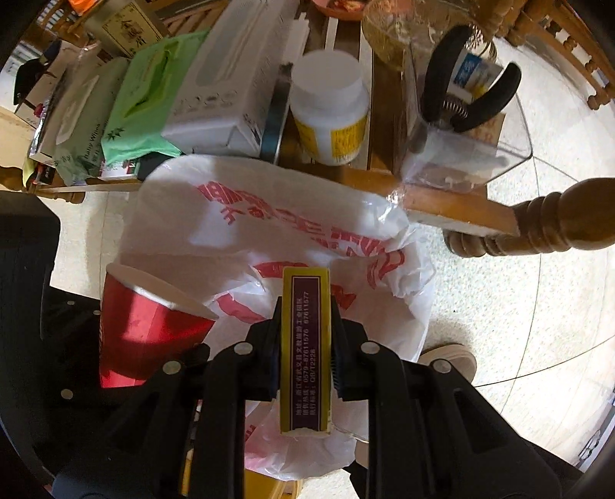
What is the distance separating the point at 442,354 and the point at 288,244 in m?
0.287

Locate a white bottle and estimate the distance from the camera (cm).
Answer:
(331,111), 11.4 cm

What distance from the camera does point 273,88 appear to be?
0.567ft

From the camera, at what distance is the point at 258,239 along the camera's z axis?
26.7 centimetres

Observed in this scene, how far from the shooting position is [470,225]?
176 mm

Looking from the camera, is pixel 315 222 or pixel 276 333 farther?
pixel 315 222

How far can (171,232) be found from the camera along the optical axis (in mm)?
179

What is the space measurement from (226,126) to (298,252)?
0.555 ft

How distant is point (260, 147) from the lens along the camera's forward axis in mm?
172

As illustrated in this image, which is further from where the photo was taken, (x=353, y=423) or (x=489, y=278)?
(x=489, y=278)

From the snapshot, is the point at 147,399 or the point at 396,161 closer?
the point at 147,399

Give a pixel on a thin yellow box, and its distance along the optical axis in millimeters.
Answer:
(306, 353), 83 millimeters

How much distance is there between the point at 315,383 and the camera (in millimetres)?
78

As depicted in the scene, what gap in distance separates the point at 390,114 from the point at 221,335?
319 mm

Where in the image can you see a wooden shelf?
[442, 200]

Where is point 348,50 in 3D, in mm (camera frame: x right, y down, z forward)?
(47, -223, 196)

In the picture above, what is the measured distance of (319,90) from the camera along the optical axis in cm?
10.1

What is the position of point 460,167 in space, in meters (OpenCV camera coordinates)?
(0.105, -0.054, 0.132)

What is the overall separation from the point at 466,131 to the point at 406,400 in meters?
0.162

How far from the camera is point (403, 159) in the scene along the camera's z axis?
15.4cm
